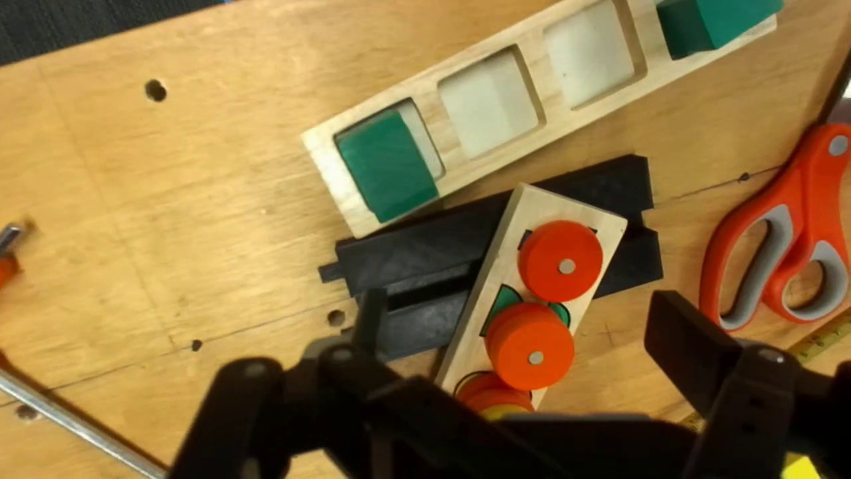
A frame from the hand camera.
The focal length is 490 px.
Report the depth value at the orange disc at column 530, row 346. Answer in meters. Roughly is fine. about 0.21 meters
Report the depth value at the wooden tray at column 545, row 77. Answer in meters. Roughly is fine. about 0.22 meters
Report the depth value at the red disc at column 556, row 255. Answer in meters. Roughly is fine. about 0.21 meters
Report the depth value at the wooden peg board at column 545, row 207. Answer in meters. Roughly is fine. about 0.21 meters
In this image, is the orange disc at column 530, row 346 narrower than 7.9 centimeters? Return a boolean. true
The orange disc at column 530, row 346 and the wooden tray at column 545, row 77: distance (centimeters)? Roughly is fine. about 12 centimeters
